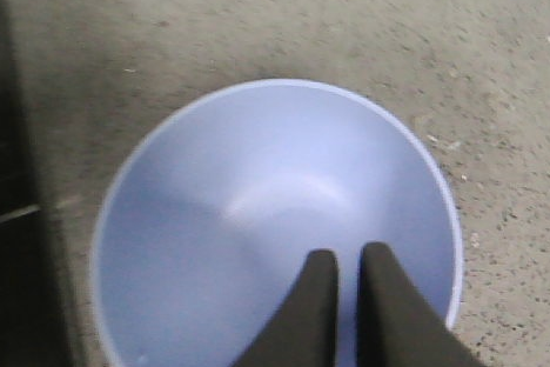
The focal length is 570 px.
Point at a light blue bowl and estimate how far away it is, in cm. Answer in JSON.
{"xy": [270, 171], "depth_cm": 30.5}
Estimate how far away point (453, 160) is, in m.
0.32
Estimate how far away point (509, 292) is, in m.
0.29
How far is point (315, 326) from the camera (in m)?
0.08
